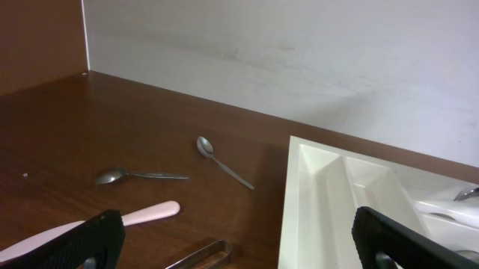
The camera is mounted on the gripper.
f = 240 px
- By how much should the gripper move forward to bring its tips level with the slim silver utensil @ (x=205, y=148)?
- 30.6 centimeters
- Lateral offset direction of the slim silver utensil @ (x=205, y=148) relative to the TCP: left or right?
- left
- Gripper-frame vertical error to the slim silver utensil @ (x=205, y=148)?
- 13.8 centimeters down
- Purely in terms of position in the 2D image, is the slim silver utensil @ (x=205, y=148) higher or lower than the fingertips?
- higher
